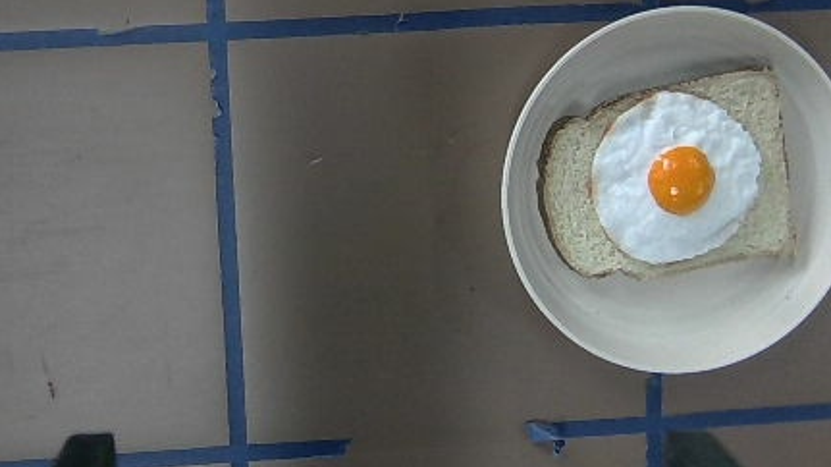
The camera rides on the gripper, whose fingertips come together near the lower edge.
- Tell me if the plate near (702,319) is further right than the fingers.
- Yes.
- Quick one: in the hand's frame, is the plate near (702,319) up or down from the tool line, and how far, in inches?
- Move 3.3 inches down.
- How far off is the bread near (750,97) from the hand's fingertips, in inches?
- 15.8 inches in a straight line.
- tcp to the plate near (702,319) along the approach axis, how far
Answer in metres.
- Approx. 0.338 metres.
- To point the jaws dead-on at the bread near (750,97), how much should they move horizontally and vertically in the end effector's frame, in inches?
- Move 8.8 inches right and 1.6 inches up.
